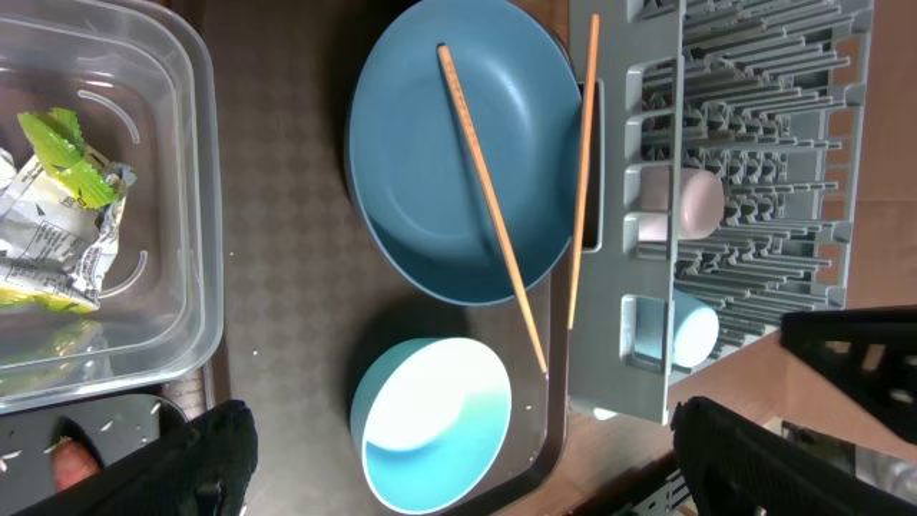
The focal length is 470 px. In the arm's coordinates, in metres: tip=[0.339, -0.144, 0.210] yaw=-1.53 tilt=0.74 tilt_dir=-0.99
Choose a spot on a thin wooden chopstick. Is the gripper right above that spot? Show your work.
Thin wooden chopstick: at (444, 52)
Where the gripper would land: (226, 284)
Error right in the image ~ 0.137 m
Error up in the image ~ 0.151 m
Image right, in the arm's axes = (cos(yaw), sin(yaw)) = (cos(-1.53), sin(-1.53)) = (0.041, -0.999)
Image up, in the arm's axes = (-sin(yaw), cos(yaw)) = (0.999, 0.041)
Move = error right * image right + error up * image up = 0.137 * (0.041, -0.999) + 0.151 * (0.999, 0.041) = (0.156, -0.131) m
Target = tip + move = (0.339, -0.144) + (0.156, -0.131) = (0.495, -0.275) m
Distance to move = sqrt(0.156**2 + (-0.131)**2) = 0.204 m
Lined up (within 0.02 m)? 0.204 >= 0.02, so no
